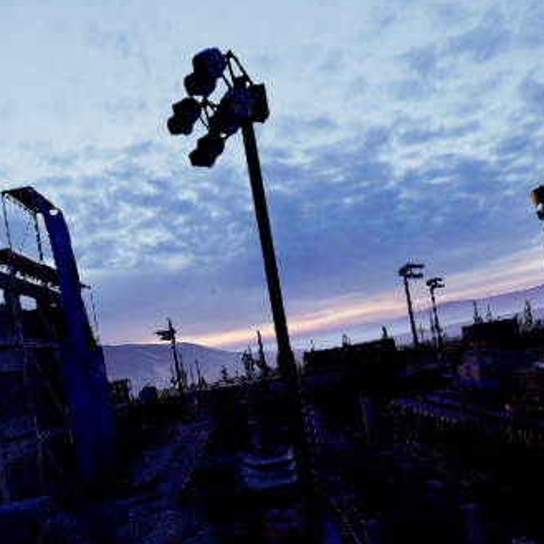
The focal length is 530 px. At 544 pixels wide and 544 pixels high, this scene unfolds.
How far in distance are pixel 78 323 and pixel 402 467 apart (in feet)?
77.1

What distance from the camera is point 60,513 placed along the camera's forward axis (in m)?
15.9

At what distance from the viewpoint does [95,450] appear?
27528 millimetres

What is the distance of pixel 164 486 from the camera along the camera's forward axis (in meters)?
25.2

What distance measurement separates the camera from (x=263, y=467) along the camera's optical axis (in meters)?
19.3

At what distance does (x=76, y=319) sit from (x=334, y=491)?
20.4 meters

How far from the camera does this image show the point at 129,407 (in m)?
45.1

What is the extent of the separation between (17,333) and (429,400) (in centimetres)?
3217

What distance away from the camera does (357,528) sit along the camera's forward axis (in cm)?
2951

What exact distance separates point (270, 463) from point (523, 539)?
10653 millimetres

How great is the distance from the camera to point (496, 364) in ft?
132

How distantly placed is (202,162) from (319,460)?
32.9m

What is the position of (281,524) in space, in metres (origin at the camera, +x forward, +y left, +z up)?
(13.63, -0.25, -6.94)

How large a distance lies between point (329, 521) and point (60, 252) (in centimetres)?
1960

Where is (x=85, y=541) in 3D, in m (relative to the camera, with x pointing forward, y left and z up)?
(17.43, 6.77, -9.75)

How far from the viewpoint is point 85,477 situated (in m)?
25.0

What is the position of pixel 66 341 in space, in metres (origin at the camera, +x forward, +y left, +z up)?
(31.87, 12.87, -4.45)

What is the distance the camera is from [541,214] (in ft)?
89.1
